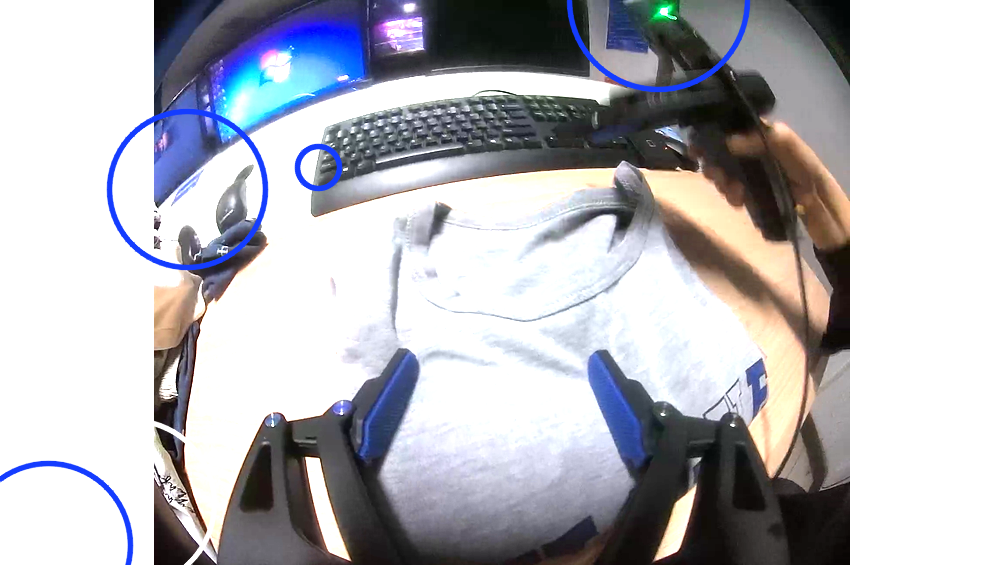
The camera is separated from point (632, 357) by fourteen centimetres.
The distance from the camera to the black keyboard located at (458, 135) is twenty-eight centimetres.
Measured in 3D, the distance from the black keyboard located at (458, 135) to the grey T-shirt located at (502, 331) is twenty-six centimetres.
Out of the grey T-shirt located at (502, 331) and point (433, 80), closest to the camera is the grey T-shirt located at (502, 331).
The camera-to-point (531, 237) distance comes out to eighteen centimetres.
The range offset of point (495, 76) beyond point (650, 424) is thirty-seven centimetres.
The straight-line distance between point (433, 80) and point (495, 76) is thirteen centimetres.
